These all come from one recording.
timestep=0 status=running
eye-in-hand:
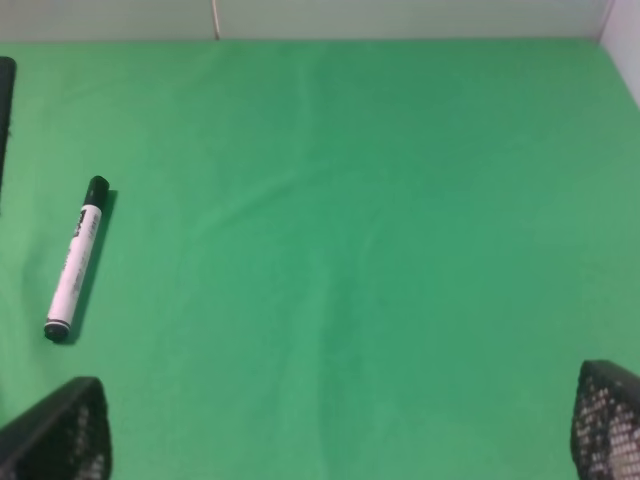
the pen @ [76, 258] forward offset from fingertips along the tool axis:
30.2 centimeters
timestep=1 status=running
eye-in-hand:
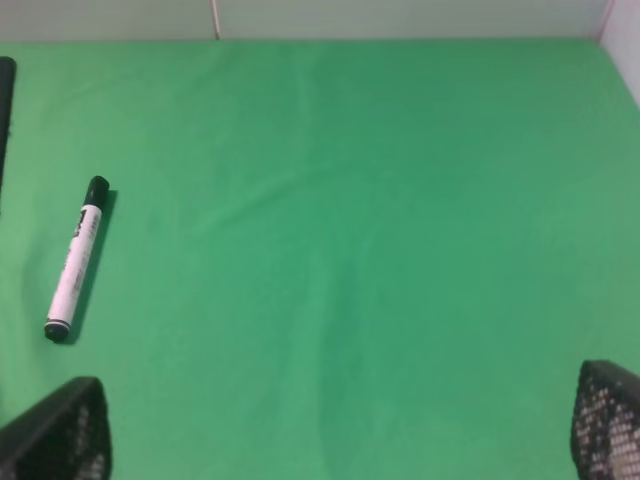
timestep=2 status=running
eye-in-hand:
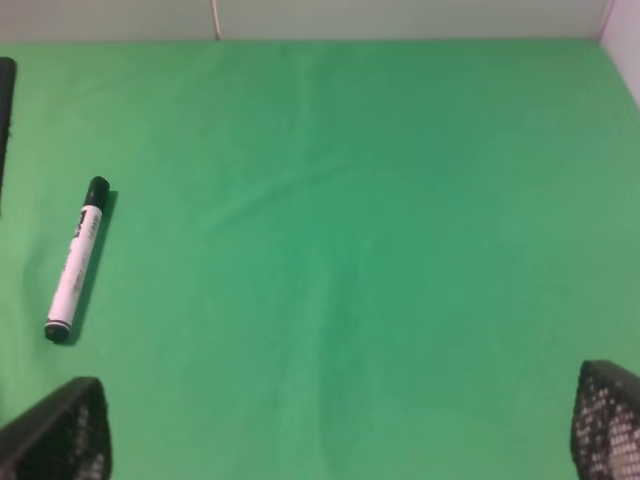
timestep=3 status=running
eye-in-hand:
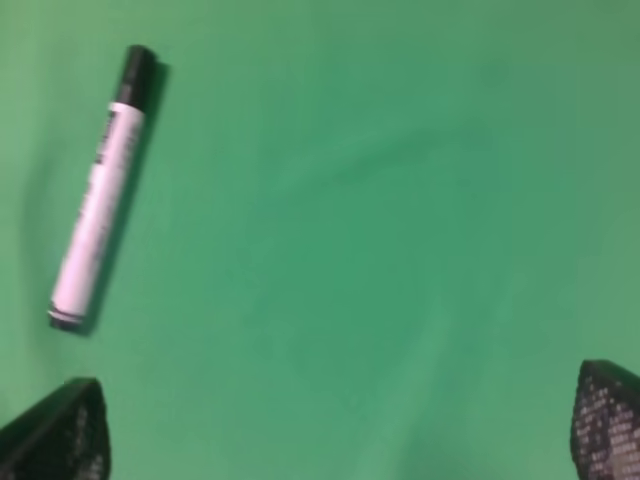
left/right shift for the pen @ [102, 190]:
left by 11.0 centimeters
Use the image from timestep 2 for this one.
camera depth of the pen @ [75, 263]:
43.5 centimeters
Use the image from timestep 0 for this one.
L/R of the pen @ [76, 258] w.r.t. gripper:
left
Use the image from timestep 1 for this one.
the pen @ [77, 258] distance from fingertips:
36.5 centimeters
